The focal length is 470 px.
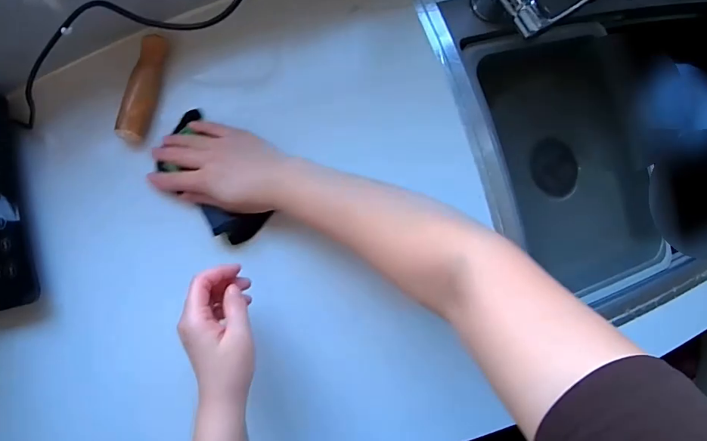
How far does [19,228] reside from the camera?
45.6cm

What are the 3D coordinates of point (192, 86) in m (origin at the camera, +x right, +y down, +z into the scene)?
(-0.181, -0.158, 0.500)

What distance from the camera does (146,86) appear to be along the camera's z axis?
485 mm

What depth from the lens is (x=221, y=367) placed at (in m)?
0.366

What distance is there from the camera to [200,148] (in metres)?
0.475

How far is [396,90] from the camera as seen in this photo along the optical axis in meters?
0.522

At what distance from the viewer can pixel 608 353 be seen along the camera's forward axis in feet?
0.753

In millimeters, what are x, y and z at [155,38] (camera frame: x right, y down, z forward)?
(-222, -219, 481)

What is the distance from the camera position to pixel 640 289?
55.5 cm

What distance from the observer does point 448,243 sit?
33.2cm

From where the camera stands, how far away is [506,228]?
525mm

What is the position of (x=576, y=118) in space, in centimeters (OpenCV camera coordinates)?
(38.0, -16.6, 70.0)
